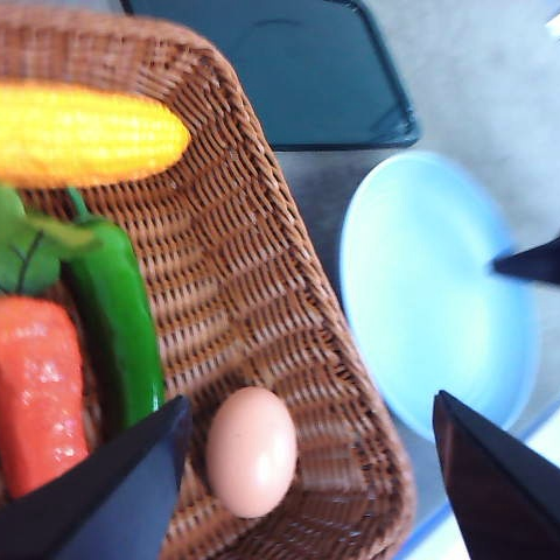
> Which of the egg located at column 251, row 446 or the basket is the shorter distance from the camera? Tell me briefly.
I'd say the egg.
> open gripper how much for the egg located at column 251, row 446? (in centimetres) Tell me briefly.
4.3 centimetres or so.
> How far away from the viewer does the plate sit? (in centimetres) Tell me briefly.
Somewhere near 44.3 centimetres.
